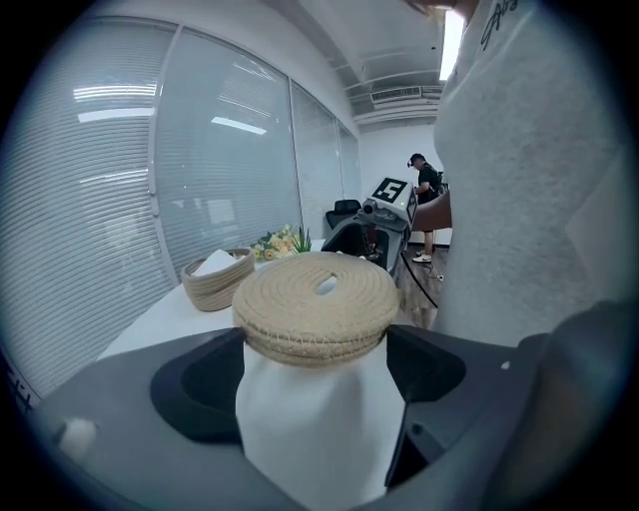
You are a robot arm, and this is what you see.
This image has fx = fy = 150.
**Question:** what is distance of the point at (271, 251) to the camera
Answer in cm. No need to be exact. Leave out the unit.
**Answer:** 55

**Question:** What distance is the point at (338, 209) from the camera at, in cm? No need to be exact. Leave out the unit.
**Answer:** 171

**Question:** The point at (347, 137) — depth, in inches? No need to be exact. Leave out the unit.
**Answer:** 88

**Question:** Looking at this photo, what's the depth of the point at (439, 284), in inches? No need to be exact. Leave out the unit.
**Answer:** 62

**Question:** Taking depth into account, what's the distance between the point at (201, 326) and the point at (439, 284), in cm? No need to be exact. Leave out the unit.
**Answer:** 221

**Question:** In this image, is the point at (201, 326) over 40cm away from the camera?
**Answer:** no

